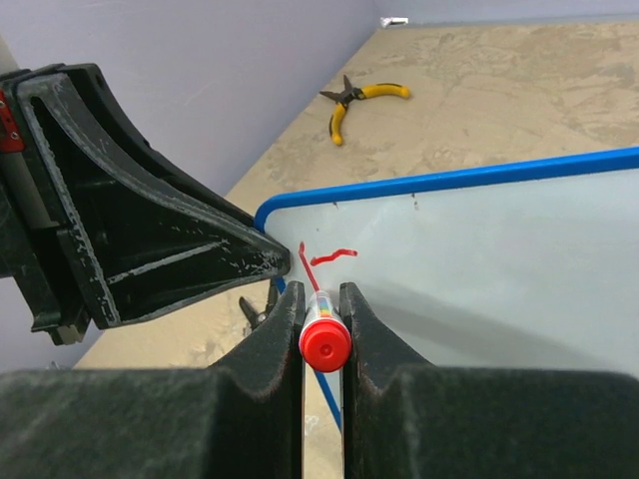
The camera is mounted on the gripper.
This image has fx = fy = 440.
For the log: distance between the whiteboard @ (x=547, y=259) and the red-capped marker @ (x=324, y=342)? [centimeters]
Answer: 9.7 cm.
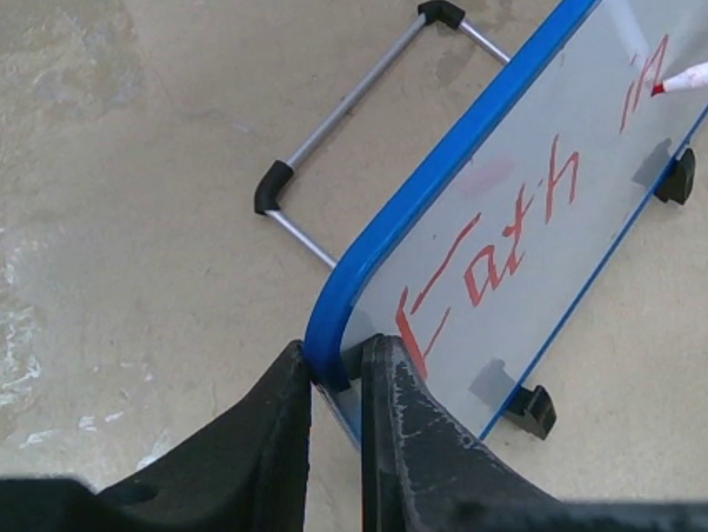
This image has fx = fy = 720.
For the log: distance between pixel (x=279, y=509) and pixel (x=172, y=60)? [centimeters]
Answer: 30.9 cm.
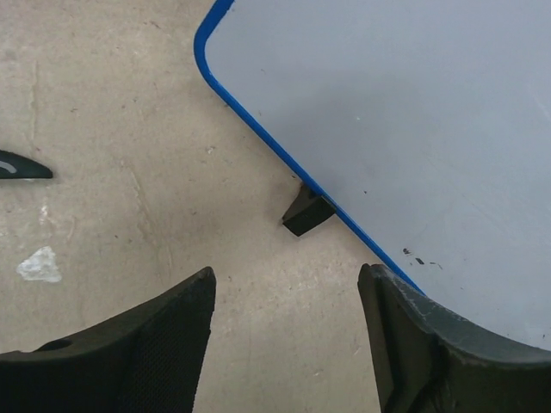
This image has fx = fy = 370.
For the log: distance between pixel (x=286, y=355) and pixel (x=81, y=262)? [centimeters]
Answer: 12.4 cm.
